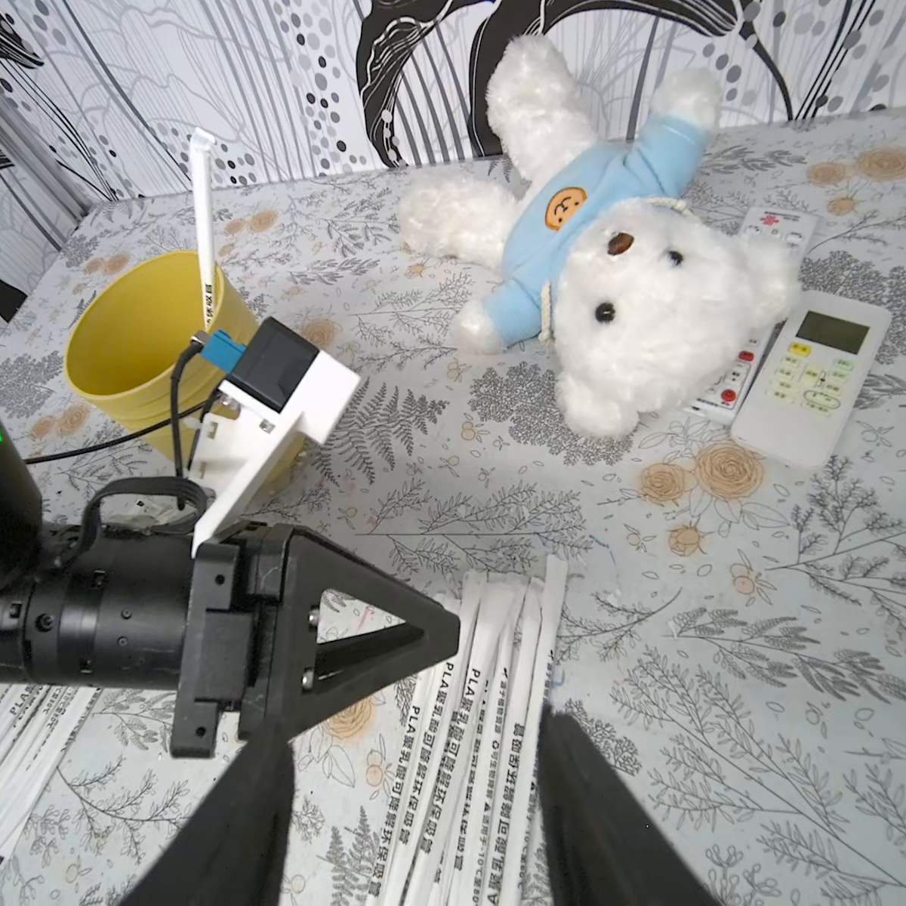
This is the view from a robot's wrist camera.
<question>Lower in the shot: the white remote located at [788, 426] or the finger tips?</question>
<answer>The finger tips</answer>
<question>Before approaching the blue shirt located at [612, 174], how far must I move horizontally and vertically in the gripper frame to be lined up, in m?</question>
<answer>Right: 0.13 metres, up: 0.09 metres</answer>
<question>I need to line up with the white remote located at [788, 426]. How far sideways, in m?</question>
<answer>Right: 0.23 metres</answer>
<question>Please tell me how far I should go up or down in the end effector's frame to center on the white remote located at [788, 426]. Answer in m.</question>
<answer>Down: 0.04 metres</answer>
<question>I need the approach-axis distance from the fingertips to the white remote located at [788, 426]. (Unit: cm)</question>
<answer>23 centimetres</answer>
